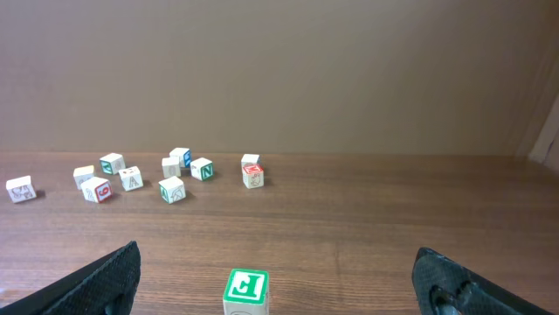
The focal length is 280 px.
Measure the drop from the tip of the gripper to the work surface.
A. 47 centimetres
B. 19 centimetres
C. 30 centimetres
B

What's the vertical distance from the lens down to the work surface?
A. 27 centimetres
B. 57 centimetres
A

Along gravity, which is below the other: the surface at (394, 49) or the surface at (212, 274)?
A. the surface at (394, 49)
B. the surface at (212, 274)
B

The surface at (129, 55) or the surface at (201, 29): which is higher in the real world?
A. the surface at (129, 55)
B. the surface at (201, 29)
B

